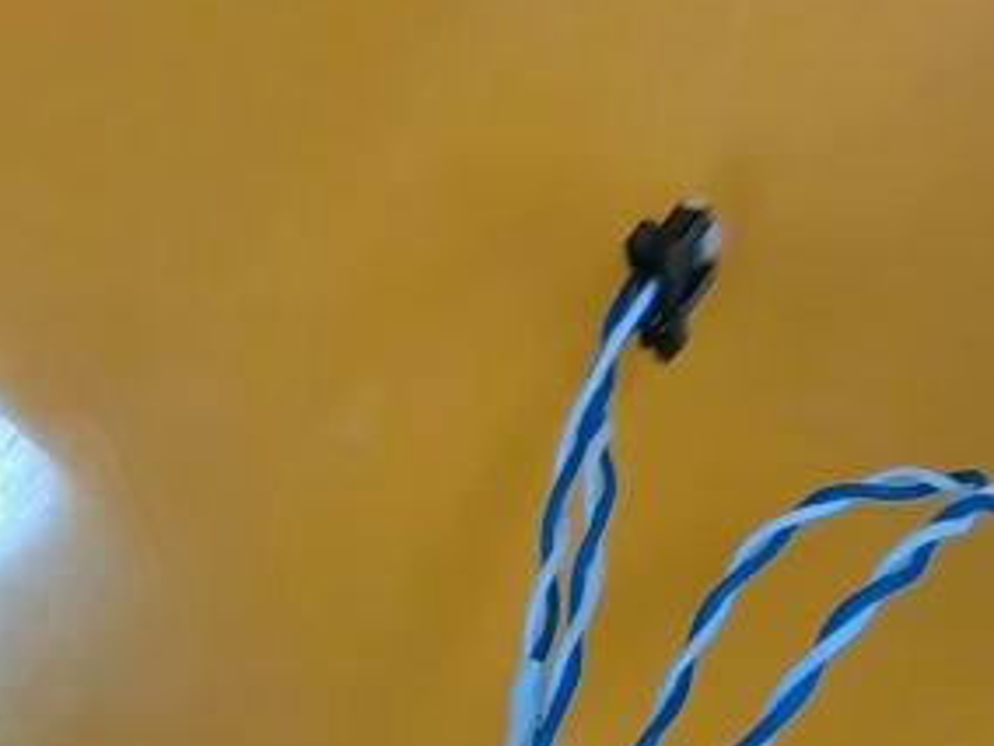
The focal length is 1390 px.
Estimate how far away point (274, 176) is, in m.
0.14
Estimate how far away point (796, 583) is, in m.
0.15
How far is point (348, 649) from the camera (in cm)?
15.9
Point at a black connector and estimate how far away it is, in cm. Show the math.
Pixel: (680, 260)
Opposite edges: (673, 208), (673, 355)
Size in the image = 355 - 208 = 147 px
Real size ≈ 1.5 cm
Depth = focal length * real size / size in the image = 1390 * 1.5 / 147 = 14.2 cm
